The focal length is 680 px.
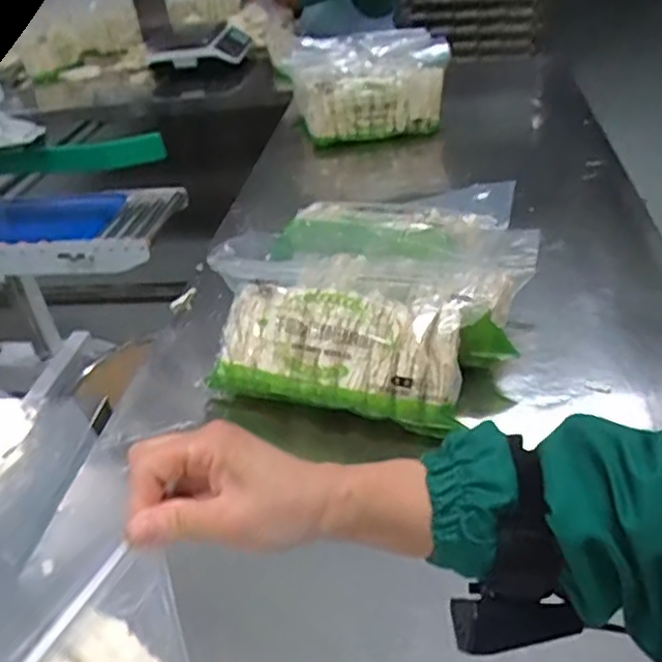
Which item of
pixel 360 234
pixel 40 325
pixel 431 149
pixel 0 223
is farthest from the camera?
pixel 40 325

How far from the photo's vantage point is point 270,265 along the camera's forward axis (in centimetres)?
89.5

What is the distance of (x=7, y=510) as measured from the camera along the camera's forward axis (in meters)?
0.804

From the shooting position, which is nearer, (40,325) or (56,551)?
(56,551)

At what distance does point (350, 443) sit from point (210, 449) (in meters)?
0.533

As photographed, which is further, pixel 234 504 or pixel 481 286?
pixel 481 286

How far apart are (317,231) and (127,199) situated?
79.4cm

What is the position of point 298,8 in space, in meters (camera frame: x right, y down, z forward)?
(-0.120, -1.186, 2.490)

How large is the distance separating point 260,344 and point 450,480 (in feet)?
1.627

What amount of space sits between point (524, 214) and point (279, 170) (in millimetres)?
787

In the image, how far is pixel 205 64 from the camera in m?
2.333

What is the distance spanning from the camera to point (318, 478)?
364 millimetres

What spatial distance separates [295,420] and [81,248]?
0.821 m

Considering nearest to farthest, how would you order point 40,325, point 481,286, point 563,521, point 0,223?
1. point 563,521
2. point 481,286
3. point 0,223
4. point 40,325

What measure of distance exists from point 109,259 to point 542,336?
3.147 ft

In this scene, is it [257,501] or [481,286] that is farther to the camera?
[481,286]

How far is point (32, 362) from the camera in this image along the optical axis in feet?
7.197

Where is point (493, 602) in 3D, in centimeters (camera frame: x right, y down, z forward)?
(9.1, 15.2, 38.0)

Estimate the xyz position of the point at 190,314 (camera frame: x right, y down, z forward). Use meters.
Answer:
(-0.224, -0.026, 1.082)

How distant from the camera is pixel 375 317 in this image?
2.639ft

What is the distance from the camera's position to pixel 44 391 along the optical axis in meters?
2.079

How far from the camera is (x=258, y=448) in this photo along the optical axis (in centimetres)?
36.4

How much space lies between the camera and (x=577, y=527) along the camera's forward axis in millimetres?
342
